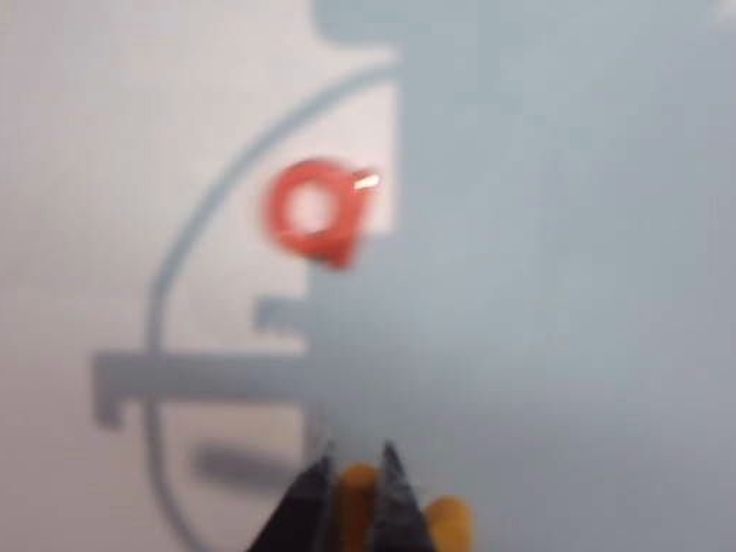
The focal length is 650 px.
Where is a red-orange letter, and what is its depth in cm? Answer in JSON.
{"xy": [319, 212], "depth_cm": 14.3}
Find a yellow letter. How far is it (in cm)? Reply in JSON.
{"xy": [358, 495], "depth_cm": 9.8}
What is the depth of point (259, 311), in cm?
15.0
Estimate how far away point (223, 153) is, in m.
0.14
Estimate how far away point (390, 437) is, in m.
0.15
